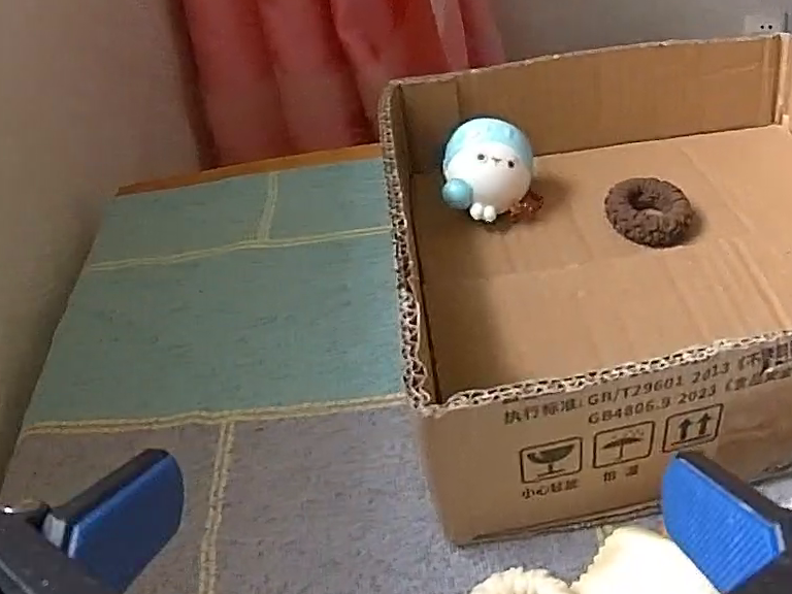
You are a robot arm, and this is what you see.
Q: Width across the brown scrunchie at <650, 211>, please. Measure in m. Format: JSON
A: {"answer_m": 0.047}
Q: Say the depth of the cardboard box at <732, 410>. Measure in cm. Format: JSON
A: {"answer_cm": 23.5}
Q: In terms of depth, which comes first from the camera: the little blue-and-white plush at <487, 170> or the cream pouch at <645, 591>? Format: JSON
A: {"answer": "cream pouch"}
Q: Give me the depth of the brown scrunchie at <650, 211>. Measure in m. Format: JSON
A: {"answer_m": 0.385}
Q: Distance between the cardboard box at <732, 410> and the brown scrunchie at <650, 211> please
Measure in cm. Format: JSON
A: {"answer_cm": 17.0}
